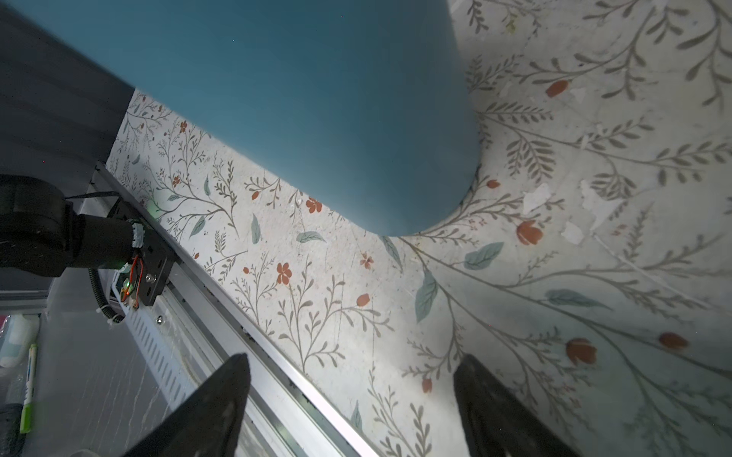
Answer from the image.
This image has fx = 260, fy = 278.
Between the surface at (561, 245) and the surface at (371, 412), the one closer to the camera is the surface at (561, 245).
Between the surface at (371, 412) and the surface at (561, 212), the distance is 0.158 m.
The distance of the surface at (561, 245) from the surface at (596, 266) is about 0.016 m.
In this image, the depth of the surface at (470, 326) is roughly 0.147 m.
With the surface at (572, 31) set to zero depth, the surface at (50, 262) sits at 0.124 m.
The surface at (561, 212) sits 0.136 m from the camera.
